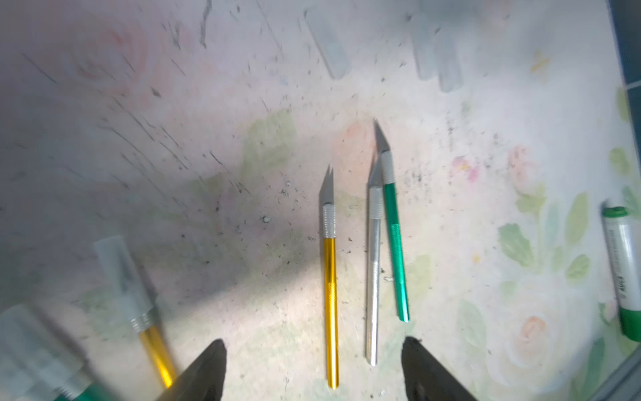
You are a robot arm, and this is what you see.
- Where is the translucent whitish plastic cap at pixel (119, 266) left-right relative to the gripper fingers, and how far?
- left by 3.9 in
- how far ahead along the gripper direction is the translucent whitish plastic cap at pixel (119, 266)
- 1.1 in
